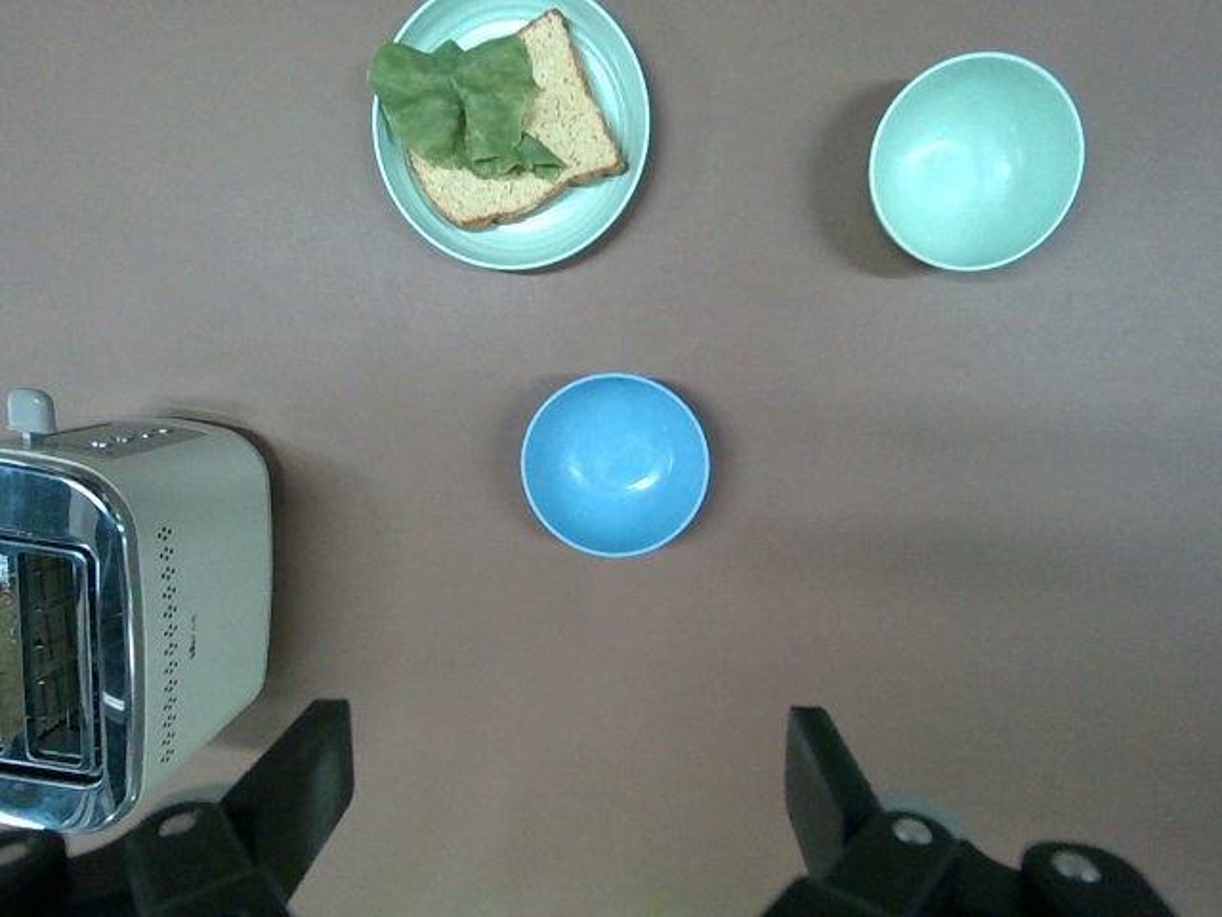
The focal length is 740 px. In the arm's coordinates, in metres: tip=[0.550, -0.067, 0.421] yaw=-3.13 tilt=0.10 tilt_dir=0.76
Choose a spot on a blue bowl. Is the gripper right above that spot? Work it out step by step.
Blue bowl: at (613, 447)
Going straight down, the gripper lands at: (642, 463)
Gap right in the image ~ -0.023 m
Gap up in the image ~ 0.013 m
Image right, in the arm's axes = (cos(yaw), sin(yaw)) = (cos(-3.13), sin(-3.13)) = (-1.000, -0.012)
Image up, in the arm's axes = (-sin(yaw), cos(yaw)) = (0.012, -1.000)
Move = gap right * image right + gap up * image up = -0.023 * (-1.000, -0.012) + 0.013 * (0.012, -1.000) = (0.023, -0.013) m
Target = tip + move = (0.550, -0.067) + (0.023, -0.013) = (0.573, -0.080) m
Length of the move = sqrt(0.023**2 + (-0.013)**2) = 0.026 m
Lined up (within 0.02 m)? 0.026 >= 0.02, so no
